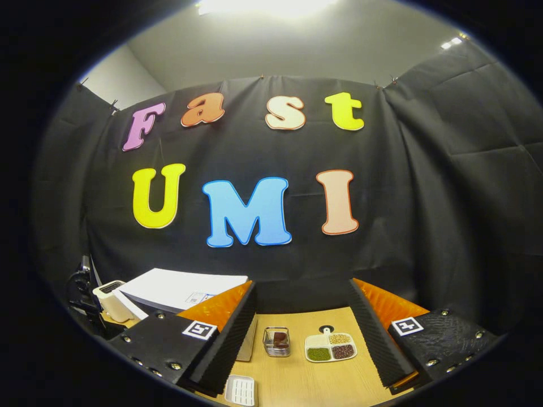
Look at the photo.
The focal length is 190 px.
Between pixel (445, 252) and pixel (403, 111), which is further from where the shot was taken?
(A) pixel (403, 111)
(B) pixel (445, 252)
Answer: (A) pixel (403, 111)
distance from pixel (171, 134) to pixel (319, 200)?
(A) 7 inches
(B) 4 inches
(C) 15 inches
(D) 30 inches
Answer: (D) 30 inches
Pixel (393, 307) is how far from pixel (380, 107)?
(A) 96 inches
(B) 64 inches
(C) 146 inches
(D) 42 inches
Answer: (D) 42 inches
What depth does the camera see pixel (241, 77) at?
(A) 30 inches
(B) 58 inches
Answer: (A) 30 inches
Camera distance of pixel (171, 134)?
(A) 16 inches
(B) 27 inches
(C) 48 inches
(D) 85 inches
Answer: (B) 27 inches
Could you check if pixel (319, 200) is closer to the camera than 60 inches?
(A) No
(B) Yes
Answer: (B) Yes
